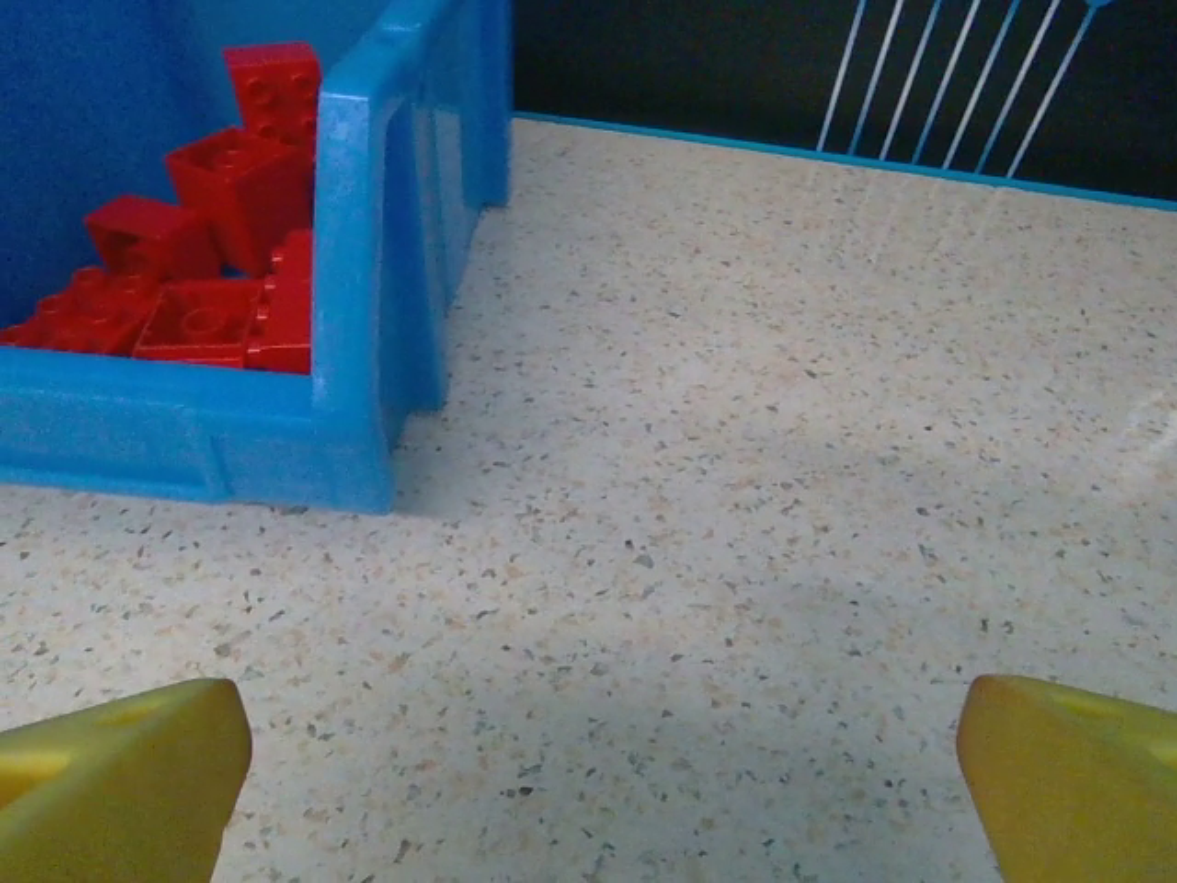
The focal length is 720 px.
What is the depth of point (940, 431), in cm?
24.8
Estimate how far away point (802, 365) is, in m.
0.268
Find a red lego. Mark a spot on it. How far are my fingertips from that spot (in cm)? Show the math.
Where the fingertips would meet: at (601, 716), depth ≈ 9.3 cm
Red lego: at (243, 179), depth ≈ 24.8 cm
Forward = object depth − fingertip depth = 24.8 − 9.3 = 15.5 cm
Right of the fingertips ≈ -12.2 cm
Down from the fingertips ≈ -12.8 cm
Distance = √(forward² + right² + down²) = √(15.5² + (-12.2)² + (-12.8)²) = 23.5 cm
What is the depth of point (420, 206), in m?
0.181
